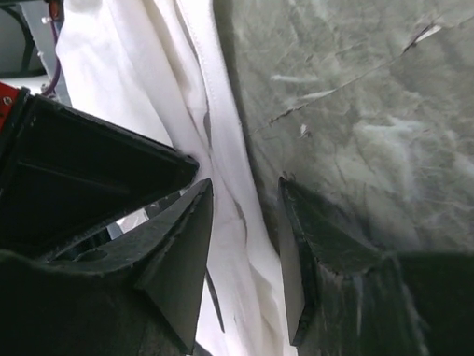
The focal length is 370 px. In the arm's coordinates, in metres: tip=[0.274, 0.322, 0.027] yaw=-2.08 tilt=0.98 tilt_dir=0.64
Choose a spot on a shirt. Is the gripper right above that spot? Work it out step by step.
Shirt: at (152, 41)
Going straight down, the gripper lands at: (272, 176)
Gap right in the image ≈ -0.069 m
Gap up in the image ≈ 0.046 m
Image right, in the arm's axes = (cos(yaw), sin(yaw)) = (cos(-2.08), sin(-2.08)) = (-0.487, -0.873)
Image up, in the arm's axes = (-sin(yaw), cos(yaw)) = (0.873, -0.487)
Move = gap right × image right + gap up × image up = -0.069 × (-0.487, -0.873) + 0.046 × (0.873, -0.487) = (0.074, 0.038) m
New position = tip + move = (0.274, 0.322) + (0.074, 0.038) = (0.348, 0.360) m
Distance to move = √(0.074² + 0.038²) = 0.083 m
Lined up (within 0.02 m)? 0.083 ≥ 0.02, so no
